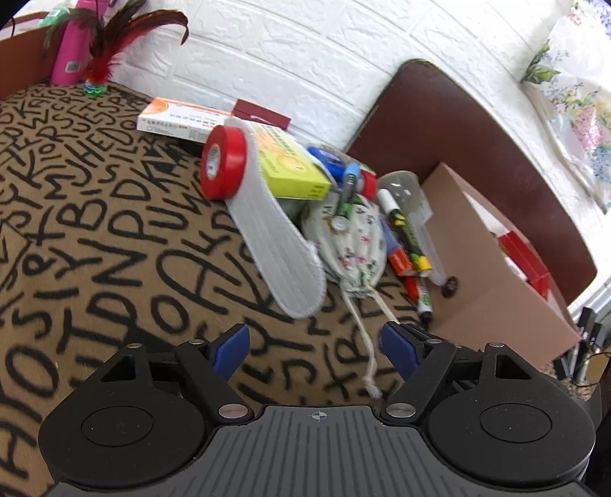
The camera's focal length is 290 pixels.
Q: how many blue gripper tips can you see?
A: there are two blue tips.
Q: The point at [82, 371] and the grey insole at [275, 226]: how much farther off is the second one? Give it in meters.
A: 0.093
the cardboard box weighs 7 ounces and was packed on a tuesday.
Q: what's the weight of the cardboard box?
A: the cardboard box weighs 7 ounces.
Q: Which would the camera see as farther away: the point at [133, 230] or the drawstring at [371, 351]?
A: drawstring at [371, 351]
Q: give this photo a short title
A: gripper facing a cluttered bed
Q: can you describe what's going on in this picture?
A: a black gripper with blue tips reaches toward a pile of small items on a brown cloth covered in black letters. the pile has markers, little boxes, a drawstring pouch and a long grey insole-like piece, with an open cardboard box to the right. behind it all is a white brick-patterned wall.
Q: How far is the pouch at [349, 240] from me, looking through this camera? Give it in meters.
A: 0.251
